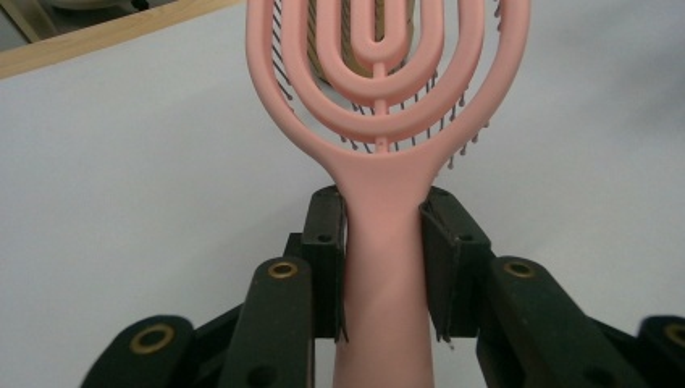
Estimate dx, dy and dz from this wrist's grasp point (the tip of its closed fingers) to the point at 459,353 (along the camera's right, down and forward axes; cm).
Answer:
(4.1, 6.3, 3.9)

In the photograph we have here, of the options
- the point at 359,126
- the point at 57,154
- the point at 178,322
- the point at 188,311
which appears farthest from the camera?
the point at 57,154

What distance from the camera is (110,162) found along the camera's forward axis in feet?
0.74

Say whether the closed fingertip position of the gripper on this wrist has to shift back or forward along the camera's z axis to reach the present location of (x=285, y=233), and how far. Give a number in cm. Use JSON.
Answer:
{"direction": "forward", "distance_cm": 7.8}

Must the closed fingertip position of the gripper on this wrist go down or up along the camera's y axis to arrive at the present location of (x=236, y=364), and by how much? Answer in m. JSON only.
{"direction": "down", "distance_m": 0.018}

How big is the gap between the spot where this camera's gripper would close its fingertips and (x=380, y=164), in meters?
0.03

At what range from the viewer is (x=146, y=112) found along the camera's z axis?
0.25 meters

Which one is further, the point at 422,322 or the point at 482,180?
the point at 482,180

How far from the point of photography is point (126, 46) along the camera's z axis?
1.008 feet

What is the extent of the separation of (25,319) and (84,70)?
210mm

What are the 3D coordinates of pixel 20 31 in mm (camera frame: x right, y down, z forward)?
(-943, -475, 1024)

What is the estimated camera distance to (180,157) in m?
0.23

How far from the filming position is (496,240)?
0.18m

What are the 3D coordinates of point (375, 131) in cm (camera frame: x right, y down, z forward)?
(0.8, -1.5, 8.6)

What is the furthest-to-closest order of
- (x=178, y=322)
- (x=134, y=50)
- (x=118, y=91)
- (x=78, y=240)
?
(x=134, y=50) → (x=118, y=91) → (x=78, y=240) → (x=178, y=322)

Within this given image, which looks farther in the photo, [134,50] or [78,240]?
[134,50]

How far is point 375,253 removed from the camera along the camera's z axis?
0.08m

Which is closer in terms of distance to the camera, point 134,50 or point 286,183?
point 286,183

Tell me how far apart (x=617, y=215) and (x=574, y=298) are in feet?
0.21

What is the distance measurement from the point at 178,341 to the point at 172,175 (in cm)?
18.1

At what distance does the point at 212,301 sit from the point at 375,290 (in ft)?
0.38

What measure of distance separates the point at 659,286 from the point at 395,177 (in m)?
0.17

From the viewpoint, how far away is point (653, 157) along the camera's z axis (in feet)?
0.72

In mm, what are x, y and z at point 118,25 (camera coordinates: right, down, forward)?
(-236, -179, 368)

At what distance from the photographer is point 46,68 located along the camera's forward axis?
28.7 centimetres

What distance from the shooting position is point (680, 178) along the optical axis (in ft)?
0.68

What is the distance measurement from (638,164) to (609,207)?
4.5cm
